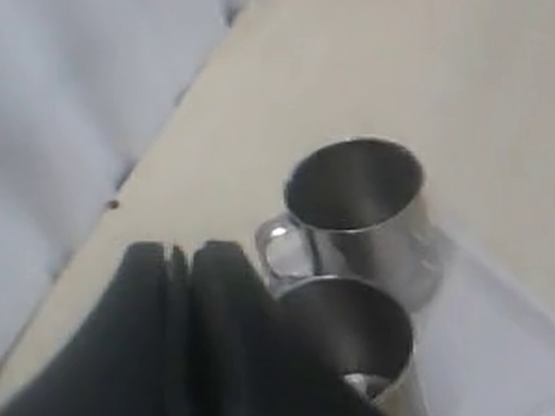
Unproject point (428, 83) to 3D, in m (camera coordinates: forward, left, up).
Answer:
(0.731, -0.120, 0.100)

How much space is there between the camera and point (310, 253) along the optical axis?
0.56 meters

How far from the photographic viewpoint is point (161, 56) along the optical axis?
77.2cm

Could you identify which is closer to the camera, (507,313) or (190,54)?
(507,313)

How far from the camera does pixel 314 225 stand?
565mm

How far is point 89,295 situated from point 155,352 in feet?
1.89

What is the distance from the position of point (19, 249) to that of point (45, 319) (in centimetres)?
5.3

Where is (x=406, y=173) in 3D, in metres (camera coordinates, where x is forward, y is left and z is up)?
(0.552, -0.077, 0.021)

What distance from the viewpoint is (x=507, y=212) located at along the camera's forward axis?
0.61m

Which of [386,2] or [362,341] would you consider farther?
[386,2]

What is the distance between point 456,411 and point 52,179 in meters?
0.32

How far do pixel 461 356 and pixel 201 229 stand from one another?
0.708 ft

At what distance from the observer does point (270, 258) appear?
0.62m

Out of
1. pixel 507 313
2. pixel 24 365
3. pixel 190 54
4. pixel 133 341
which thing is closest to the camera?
pixel 133 341

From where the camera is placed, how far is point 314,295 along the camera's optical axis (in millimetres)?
501

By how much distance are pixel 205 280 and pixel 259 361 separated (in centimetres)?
1.9

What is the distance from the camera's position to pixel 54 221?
2.168 feet

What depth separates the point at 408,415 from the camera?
47.2cm

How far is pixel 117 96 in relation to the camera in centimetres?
71.8

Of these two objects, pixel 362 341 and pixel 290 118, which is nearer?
pixel 362 341

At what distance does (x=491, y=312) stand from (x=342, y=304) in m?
0.10

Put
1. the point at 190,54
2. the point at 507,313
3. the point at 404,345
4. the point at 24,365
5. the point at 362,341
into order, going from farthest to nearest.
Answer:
1. the point at 190,54
2. the point at 24,365
3. the point at 507,313
4. the point at 362,341
5. the point at 404,345

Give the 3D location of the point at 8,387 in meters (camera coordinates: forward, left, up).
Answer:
(0.604, 0.178, -0.118)
